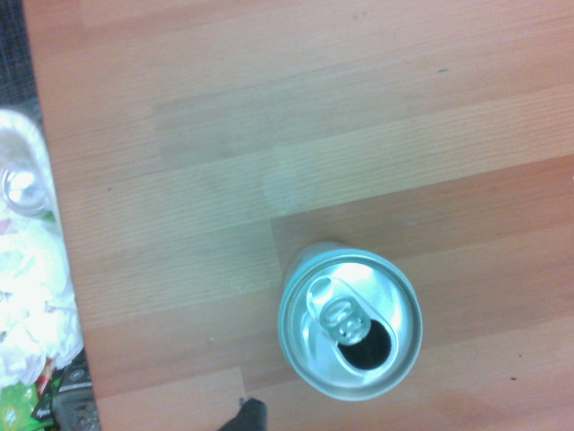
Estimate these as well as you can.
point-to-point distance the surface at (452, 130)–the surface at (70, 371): 0.393 meters.
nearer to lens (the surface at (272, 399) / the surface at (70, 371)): The surface at (272, 399).
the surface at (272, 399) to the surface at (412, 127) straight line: 0.193 meters.
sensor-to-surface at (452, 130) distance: 0.350 meters.
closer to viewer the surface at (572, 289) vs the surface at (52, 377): The surface at (572, 289).
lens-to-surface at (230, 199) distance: 0.346 meters.
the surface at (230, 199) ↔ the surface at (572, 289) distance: 0.223 meters.
